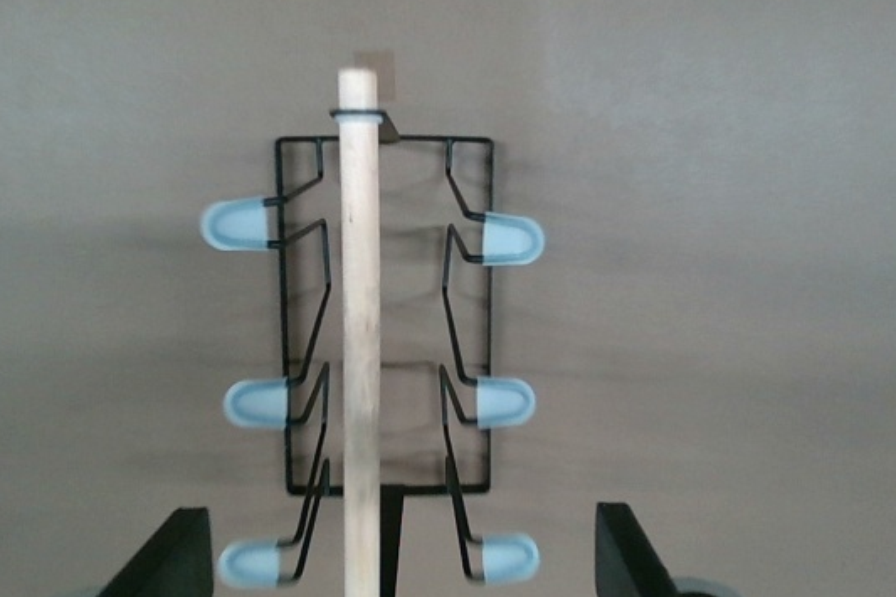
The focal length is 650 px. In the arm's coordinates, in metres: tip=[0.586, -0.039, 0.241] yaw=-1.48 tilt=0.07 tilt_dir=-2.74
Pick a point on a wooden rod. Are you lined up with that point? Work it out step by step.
Wooden rod: at (358, 88)
Going straight down, the gripper lands at: (422, 308)
Error right in the picture ≈ -0.017 m
Error up in the picture ≈ 0.115 m
Picture right, in the arm's axes = (cos(yaw), sin(yaw)) = (cos(-1.48), sin(-1.48)) = (0.091, -0.996)
Picture up, in the arm's axes = (-sin(yaw), cos(yaw)) = (0.996, 0.091)
Move = error right * picture right + error up * picture up = -0.017 * (0.091, -0.996) + 0.115 * (0.996, 0.091) = (0.113, 0.027) m
New position = tip + move = (0.586, -0.039) + (0.113, 0.027) = (0.699, -0.012) m
Distance to move = sqrt(0.113^2 + 0.027^2) = 0.116 m
Lined up (within 0.02 m)? 0.116 >= 0.02, so no
